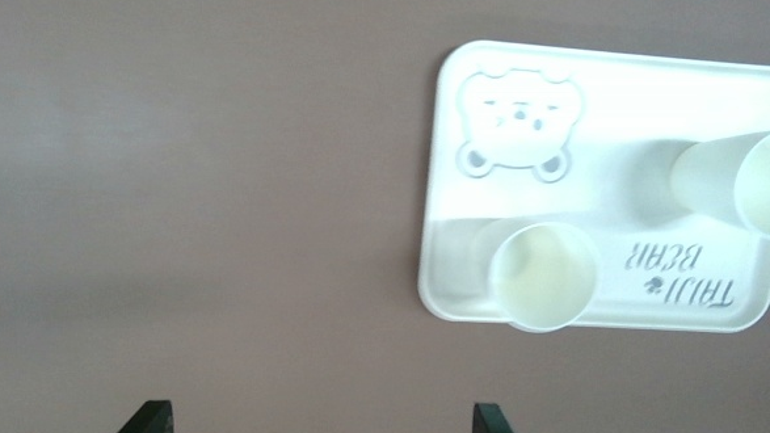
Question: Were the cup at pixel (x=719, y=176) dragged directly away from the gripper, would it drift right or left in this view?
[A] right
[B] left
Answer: [A]

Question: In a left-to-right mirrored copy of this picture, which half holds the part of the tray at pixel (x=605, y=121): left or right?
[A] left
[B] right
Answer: [A]

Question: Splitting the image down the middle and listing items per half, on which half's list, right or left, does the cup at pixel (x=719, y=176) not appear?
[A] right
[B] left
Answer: [B]

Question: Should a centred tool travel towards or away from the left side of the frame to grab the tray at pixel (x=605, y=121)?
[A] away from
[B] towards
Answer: [A]

